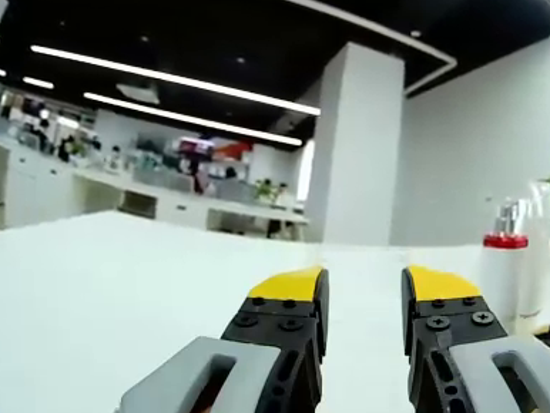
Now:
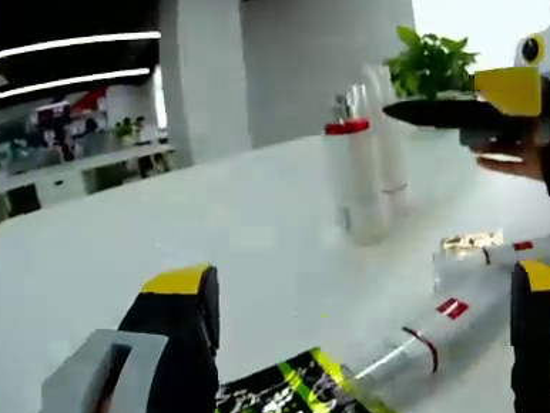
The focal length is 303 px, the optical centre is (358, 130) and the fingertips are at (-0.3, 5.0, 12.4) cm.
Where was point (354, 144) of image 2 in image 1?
[512, 261]
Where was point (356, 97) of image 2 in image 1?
[522, 212]
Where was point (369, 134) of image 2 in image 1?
[524, 253]
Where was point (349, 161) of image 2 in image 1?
[500, 277]
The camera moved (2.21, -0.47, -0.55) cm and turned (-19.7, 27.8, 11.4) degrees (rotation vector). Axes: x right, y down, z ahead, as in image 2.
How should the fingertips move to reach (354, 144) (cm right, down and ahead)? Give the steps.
Same point in image 1: (512, 261)
Lens distortion: too large to triangulate
Depth by eye ≈ 29.2 cm
Right of the camera = (x - centre x) · depth / focal length = (354 - 358) · 29.2 / 303 = -0.4 cm
Down from the camera = (y - centre y) · depth / focal length = (144 - 130) · 29.2 / 303 = 1.3 cm
From the fingertips = (right, down, depth) - fingertips = (-0.4, 1.3, 29.2) - (-0.3, 5.0, 12.4) = (-0.1, -3.7, 16.8) cm
Would the fingertips close on that exact spot? no
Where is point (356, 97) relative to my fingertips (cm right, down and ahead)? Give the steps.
Same point in image 1: (522, 212)
Lens distortion: too large to triangulate
Depth by eye ≈ 30.0 cm
Right of the camera = (x - centre x) · depth / focal length = (356 - 358) · 30.0 / 303 = -0.2 cm
Down from the camera = (y - centre y) · depth / focal length = (97 - 130) · 30.0 / 303 = -3.3 cm
From the fingertips = (right, down, depth) - fingertips = (-0.2, -3.3, 30.0) - (-0.3, 5.0, 12.4) = (0.1, -8.3, 17.6) cm
Would the fingertips close on that exact spot? no
